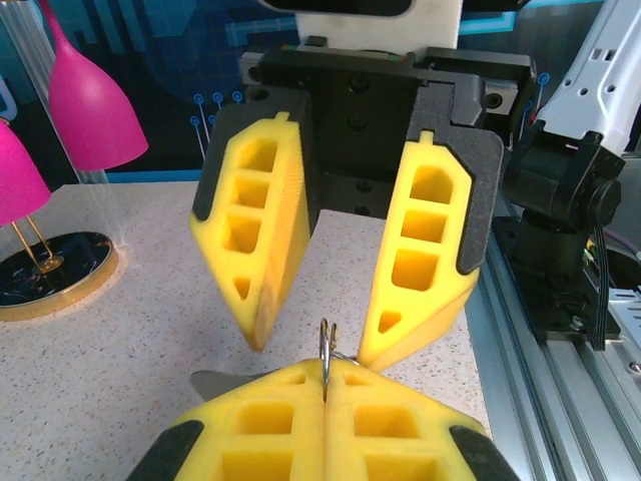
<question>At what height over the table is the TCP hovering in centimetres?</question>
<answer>To bring its tips level with the table, the hand must descend 20.3 cm.</answer>
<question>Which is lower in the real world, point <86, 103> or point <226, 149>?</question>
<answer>Of point <86, 103> and point <226, 149>, point <86, 103> is lower.</answer>
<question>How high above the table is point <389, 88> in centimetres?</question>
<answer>Point <389, 88> is 25.4 cm above the table.</answer>
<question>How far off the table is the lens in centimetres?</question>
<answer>The lens's height over the table is 28.3 cm.</answer>
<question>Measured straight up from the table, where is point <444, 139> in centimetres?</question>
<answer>Measured up from the table, point <444, 139> is at 24.5 cm.</answer>
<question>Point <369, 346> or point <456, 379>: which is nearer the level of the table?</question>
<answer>The one that's lower is point <456, 379>.</answer>
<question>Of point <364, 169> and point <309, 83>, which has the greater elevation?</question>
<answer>Of point <364, 169> and point <309, 83>, point <309, 83> is higher.</answer>
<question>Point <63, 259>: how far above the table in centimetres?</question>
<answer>Measured up from the table, point <63, 259> is at 2.1 cm.</answer>
